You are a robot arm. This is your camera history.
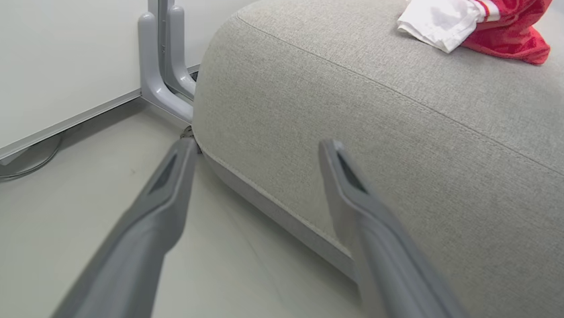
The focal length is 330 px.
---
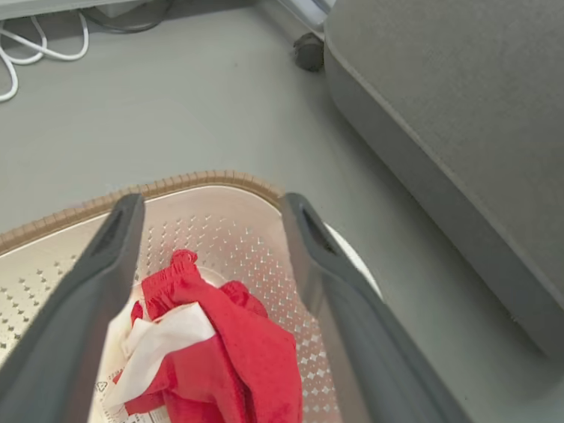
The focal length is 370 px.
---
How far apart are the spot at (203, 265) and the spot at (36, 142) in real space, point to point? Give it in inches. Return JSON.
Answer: {"value_in": 10.4}
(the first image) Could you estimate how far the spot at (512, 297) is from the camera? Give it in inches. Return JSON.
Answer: {"value_in": 13.1}
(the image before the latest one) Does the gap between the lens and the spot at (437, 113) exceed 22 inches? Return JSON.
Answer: {"value": false}
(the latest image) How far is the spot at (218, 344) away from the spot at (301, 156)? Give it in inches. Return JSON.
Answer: {"value_in": 13.2}
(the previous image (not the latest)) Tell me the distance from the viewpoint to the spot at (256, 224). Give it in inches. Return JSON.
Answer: {"value_in": 23.6}
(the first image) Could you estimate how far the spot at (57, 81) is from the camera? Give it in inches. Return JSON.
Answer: {"value_in": 20.2}
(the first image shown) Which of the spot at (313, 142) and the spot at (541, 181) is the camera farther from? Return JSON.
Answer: {"value": "spot at (313, 142)"}
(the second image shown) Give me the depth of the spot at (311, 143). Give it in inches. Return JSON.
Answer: {"value_in": 21.9}
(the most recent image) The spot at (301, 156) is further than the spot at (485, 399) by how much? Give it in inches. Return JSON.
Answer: {"value_in": 3.6}
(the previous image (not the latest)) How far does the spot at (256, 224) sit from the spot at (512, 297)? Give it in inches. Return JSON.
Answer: {"value_in": 15.0}
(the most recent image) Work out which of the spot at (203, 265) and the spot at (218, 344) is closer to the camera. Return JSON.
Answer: {"value": "spot at (218, 344)"}
